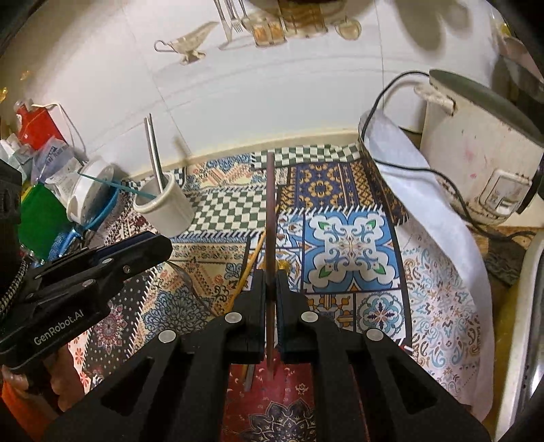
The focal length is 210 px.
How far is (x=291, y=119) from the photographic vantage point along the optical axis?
38.8 cm

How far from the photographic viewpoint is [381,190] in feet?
1.06

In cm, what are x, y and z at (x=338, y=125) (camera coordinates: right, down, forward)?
(15.0, -20.6, 38.4)

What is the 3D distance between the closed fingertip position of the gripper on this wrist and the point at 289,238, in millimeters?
184

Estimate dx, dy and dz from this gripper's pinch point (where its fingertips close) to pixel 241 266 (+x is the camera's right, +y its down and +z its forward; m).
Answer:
(-0.037, 0.025, 0.174)

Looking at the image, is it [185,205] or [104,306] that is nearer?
[104,306]

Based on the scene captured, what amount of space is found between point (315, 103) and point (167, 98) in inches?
12.11

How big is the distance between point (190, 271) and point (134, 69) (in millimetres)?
432

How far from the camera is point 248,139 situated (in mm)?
434

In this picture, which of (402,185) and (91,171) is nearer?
(402,185)

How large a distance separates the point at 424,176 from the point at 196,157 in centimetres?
47.8

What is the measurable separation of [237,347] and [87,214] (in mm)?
577

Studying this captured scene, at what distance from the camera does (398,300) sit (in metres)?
0.21

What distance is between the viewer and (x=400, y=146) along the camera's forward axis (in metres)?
0.28

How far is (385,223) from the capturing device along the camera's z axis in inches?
11.22

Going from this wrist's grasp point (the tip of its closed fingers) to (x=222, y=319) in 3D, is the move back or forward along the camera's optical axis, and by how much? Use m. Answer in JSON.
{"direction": "back", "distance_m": 0.052}

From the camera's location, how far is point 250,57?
0.29 m

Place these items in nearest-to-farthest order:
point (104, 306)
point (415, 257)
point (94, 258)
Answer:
point (104, 306) → point (94, 258) → point (415, 257)

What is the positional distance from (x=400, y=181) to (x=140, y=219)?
560mm

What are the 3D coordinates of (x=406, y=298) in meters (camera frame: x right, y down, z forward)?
(0.178, 0.093, 0.210)

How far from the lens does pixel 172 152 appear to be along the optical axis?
468 mm

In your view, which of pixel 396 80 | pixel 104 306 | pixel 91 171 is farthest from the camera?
pixel 91 171

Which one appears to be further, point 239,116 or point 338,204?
point 239,116

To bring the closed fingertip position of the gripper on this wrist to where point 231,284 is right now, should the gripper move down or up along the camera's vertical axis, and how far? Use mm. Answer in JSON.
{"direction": "down", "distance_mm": 49}

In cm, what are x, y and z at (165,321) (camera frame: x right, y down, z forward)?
(-15.4, 14.9, 27.1)

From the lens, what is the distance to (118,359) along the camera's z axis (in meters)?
0.24

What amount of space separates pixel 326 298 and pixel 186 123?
1.426ft
